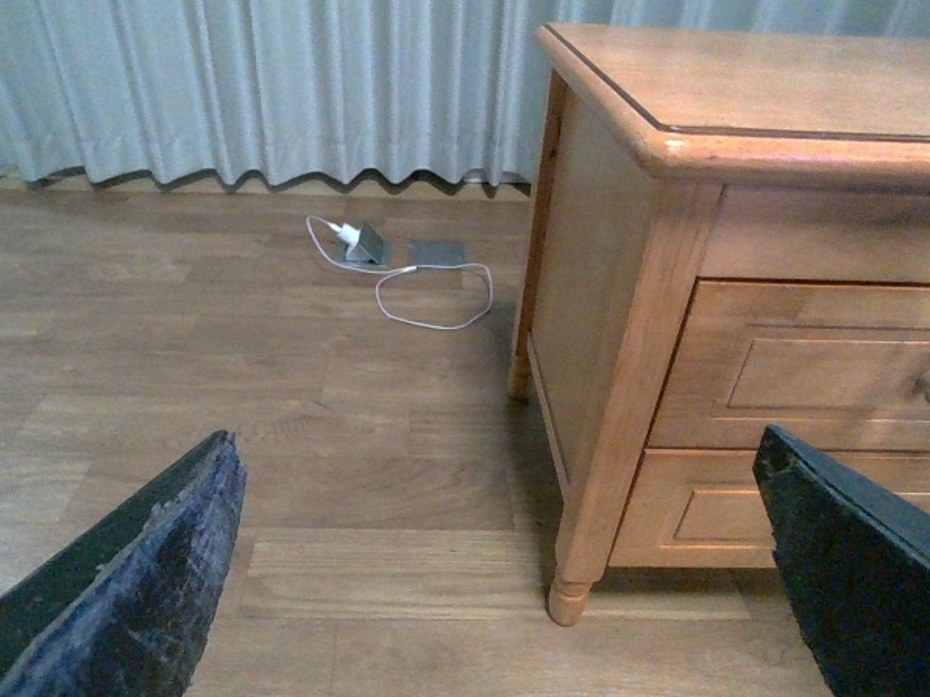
1. Operator check: the drawer at pixel <824, 360> left or right of TCP?
A) right
B) left
A
2. How far ahead of the fingertips is the drawer at pixel <824, 360>, measured along the gripper's pointing direction?
A) 42.0 centimeters
B) 28.5 centimeters
B
